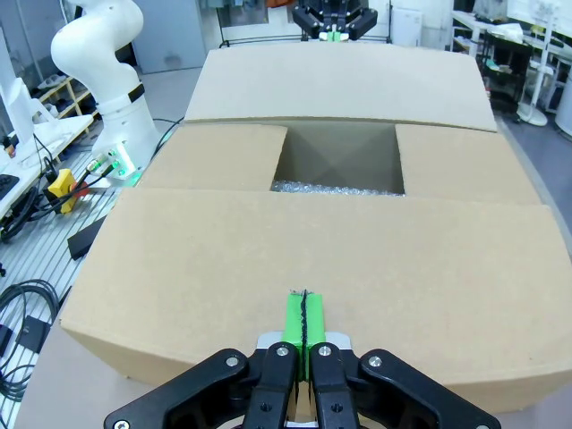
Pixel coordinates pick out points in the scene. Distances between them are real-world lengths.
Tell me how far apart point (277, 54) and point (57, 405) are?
17.93 inches

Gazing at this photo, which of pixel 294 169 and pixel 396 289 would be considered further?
pixel 294 169

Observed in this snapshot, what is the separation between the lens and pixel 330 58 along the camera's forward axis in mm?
346

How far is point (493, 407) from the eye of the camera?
0.166 m

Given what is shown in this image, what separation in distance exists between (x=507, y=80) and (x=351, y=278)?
2.860 metres

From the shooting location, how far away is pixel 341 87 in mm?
325

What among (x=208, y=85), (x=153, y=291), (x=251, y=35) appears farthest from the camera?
(x=251, y=35)

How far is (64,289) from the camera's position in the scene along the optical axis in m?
0.497

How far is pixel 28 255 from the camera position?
22.38 inches

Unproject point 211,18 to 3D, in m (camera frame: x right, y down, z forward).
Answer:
(-0.905, -2.405, 3.400)

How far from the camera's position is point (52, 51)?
437mm

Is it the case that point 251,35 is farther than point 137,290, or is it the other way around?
point 251,35

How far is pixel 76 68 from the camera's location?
0.485 meters

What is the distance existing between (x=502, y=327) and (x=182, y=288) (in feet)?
0.595

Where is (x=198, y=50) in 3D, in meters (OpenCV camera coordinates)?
(-1.039, -1.954, 3.430)

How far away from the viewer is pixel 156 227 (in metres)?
0.211

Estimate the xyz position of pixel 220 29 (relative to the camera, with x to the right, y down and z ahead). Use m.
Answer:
(-0.811, -2.304, 3.543)

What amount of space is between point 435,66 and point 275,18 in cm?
376.7

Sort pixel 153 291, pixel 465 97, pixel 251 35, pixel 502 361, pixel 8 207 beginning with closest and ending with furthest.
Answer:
pixel 502 361 < pixel 153 291 < pixel 465 97 < pixel 8 207 < pixel 251 35

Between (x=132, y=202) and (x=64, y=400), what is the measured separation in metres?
0.210

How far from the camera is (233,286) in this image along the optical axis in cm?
17.6

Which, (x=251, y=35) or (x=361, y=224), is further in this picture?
(x=251, y=35)

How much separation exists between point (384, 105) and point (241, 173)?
0.536ft
